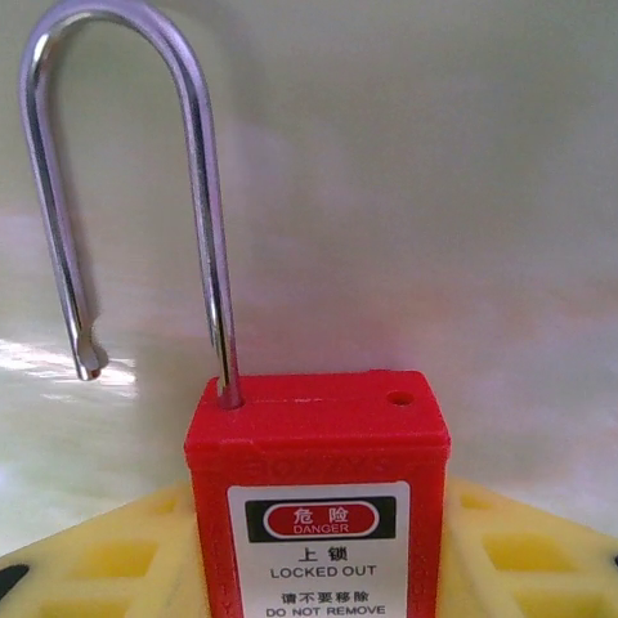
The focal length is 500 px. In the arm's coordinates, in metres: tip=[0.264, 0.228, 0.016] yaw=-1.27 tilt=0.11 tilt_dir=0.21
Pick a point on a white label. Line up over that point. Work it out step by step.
White label: at (321, 567)
Going straight down, the gripper lands at: (320, 506)
Offset right in the image ≈ 0.000 m
Offset up in the image ≈ 0.001 m
Image right, in the arm's axes = (cos(yaw), sin(yaw)) = (cos(-1.27), sin(-1.27)) = (0.296, -0.955)
Image up, in the arm's axes = (-sin(yaw), cos(yaw)) = (0.955, 0.296)
Move = offset right × image right + offset up × image up = 0.000 × (0.296, -0.955) + 0.001 × (0.955, 0.296) = (0.001, 0.000) m
Target = tip + move = (0.264, 0.228) + (0.001, 0.000) = (0.265, 0.228) m
Distance to move = √(0.001² + 0.000²) = 0.001 m
Lined up before moving (within 0.02 m)? 0.001 < 0.02, so yes
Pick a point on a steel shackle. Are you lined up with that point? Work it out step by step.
Steel shackle: at (205, 175)
Going straight down, the gripper lands at: (320, 506)
Offset right in the image ≈ -0.016 m
Offset up in the image ≈ 0.059 m
Image right, in the arm's axes = (cos(yaw), sin(yaw)) = (cos(-1.27), sin(-1.27)) = (0.296, -0.955)
Image up, in the arm's axes = (-sin(yaw), cos(yaw)) = (0.955, 0.296)
Move = offset right × image right + offset up × image up = -0.016 × (0.296, -0.955) + 0.059 × (0.955, 0.296) = (0.052, 0.033) m
Target = tip + move = (0.264, 0.228) + (0.052, 0.033) = (0.316, 0.261) m
Distance to move = √(0.052² + 0.033²) = 0.062 m
Lined up (within 0.02 m)? 0.062 ≥ 0.02, so no
